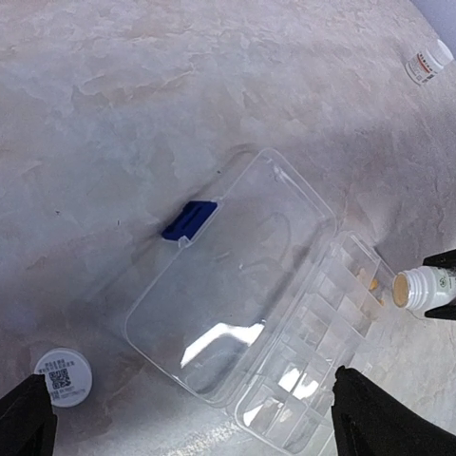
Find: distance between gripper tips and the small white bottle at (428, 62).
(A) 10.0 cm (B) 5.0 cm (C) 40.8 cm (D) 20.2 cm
(C) 40.8 cm
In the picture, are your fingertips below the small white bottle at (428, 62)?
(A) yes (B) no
(A) yes
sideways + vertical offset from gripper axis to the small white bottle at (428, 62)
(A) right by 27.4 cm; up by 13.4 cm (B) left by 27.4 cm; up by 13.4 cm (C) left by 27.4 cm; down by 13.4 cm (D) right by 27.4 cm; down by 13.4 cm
(A) right by 27.4 cm; up by 13.4 cm
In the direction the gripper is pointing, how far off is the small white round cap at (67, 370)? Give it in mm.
26 mm
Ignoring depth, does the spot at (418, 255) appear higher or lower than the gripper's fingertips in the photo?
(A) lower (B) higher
(B) higher
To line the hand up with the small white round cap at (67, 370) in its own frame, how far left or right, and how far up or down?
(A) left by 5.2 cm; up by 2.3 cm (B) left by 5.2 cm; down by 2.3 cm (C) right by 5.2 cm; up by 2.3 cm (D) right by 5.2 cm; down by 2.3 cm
(B) left by 5.2 cm; down by 2.3 cm
